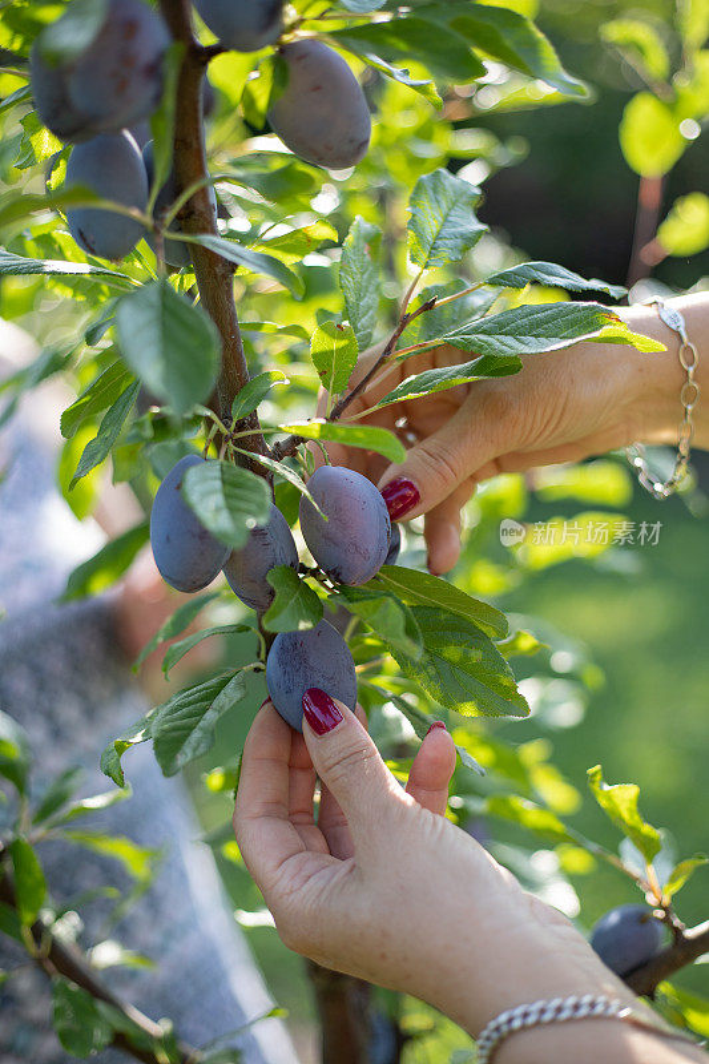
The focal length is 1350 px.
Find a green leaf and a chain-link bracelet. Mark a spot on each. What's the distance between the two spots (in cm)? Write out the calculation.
Green leaf: at (539, 329), depth ≈ 37.8 cm
Chain-link bracelet: at (687, 404), depth ≈ 53.4 cm
Offset in the image plane ≈ 8.0 cm
Depth offset = 53.4 − 37.8 = 15.6 cm
Straight-line distance = √(offset in the image plane² + depth offset²) = √(8.0² + 15.6²) = 17.5 cm
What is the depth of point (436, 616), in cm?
39.5
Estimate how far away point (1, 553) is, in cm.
68.4
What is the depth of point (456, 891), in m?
0.359
